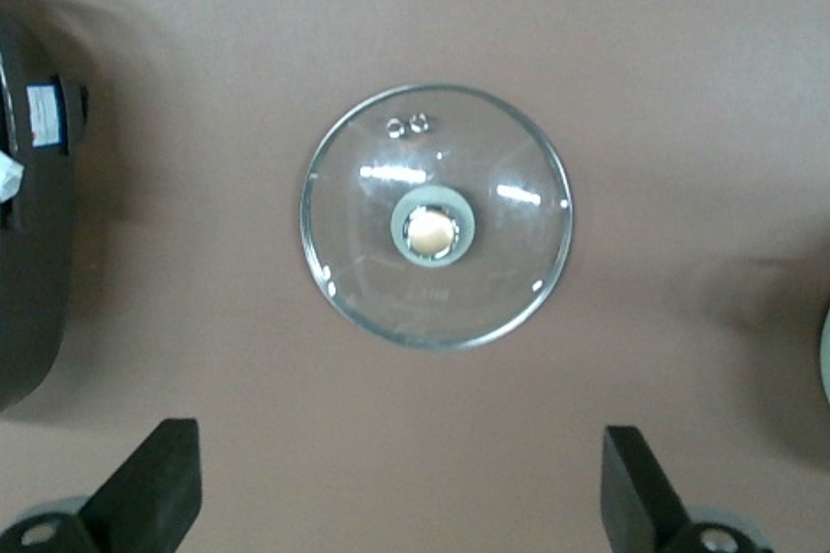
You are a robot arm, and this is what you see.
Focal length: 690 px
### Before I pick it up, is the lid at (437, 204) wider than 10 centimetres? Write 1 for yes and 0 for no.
1

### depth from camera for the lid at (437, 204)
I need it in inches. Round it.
22 inches.

